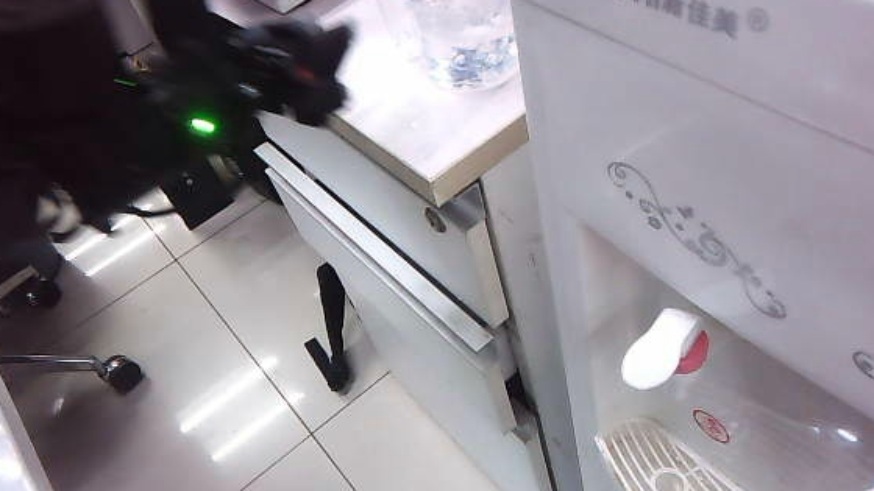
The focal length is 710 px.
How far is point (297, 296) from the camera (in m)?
1.489
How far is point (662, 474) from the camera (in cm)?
48.4
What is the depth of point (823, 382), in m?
0.255
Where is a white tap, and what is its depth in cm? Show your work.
Position in the image: (651, 362)
Endpoints: (643, 334), (677, 364)
Size in pixels = √((677 − 643)² + (364 − 334)²) = 45 px
Real size ≈ 1.8 cm
Depth = focal length × real size / size in pixels = 710 × 1.8 / 45 = 28.4 cm
